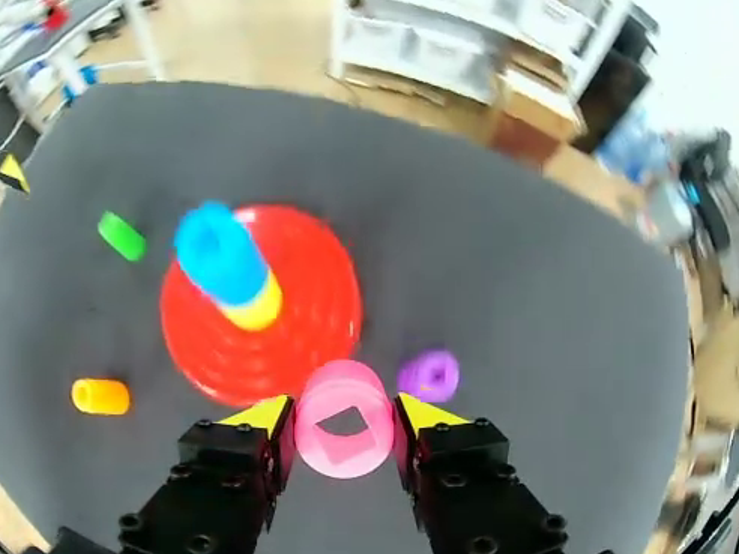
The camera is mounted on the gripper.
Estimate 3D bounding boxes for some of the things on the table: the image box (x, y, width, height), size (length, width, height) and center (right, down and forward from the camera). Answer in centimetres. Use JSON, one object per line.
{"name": "green block", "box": [98, 212, 48, 49], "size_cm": [3.1, 2.6, 5.2], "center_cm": [-23.2, -3.7, 23.5]}

